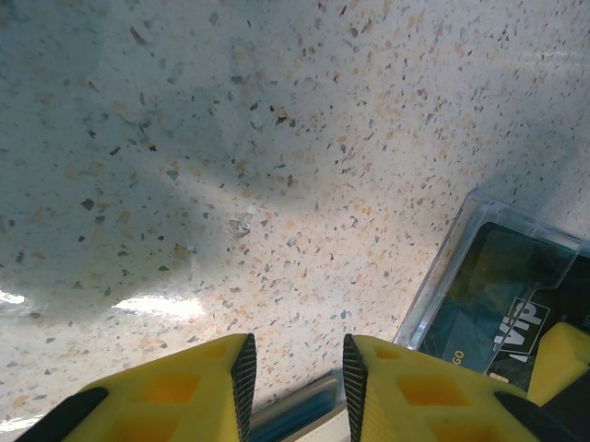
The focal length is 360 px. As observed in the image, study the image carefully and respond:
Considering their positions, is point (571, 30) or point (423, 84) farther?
point (571, 30)

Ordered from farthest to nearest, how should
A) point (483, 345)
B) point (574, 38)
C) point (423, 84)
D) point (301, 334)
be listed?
1. point (483, 345)
2. point (574, 38)
3. point (301, 334)
4. point (423, 84)

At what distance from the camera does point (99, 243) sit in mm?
85

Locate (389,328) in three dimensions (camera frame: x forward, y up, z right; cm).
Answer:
(18.3, -5.5, 4.8)

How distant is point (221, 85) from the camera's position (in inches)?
3.36

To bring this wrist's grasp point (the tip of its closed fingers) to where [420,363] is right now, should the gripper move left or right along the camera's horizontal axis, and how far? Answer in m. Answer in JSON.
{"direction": "right", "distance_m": 0.024}

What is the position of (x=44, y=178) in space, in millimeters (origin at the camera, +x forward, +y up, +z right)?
(73, 9, -52)

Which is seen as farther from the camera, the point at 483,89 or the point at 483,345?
the point at 483,345

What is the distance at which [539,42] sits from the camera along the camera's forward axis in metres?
0.151

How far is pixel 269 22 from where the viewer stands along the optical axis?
85 millimetres

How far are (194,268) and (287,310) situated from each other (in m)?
0.044

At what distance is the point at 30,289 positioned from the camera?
8.1 cm

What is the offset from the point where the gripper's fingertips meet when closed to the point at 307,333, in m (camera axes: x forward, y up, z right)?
(0.053, -0.012, 0.004)

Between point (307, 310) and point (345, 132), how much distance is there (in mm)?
69

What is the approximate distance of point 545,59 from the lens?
6.23 inches

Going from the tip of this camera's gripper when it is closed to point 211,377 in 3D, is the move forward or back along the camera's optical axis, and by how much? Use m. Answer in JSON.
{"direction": "back", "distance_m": 0.027}

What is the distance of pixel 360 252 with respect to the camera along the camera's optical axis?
0.143 meters

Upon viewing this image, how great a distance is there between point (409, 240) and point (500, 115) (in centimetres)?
6.8

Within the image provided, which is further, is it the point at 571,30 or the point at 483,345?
the point at 483,345

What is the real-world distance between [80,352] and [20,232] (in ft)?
0.123

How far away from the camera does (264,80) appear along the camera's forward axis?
9.1cm

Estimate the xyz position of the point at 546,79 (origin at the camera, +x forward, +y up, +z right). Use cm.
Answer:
(16.6, 6.6, 11.8)

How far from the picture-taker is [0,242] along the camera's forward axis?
74 millimetres

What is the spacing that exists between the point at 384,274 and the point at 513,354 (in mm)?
93

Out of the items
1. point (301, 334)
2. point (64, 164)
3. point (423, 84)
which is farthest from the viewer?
point (301, 334)

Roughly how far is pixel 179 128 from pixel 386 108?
68 mm

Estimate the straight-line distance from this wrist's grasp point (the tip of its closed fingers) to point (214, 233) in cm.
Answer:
4.0
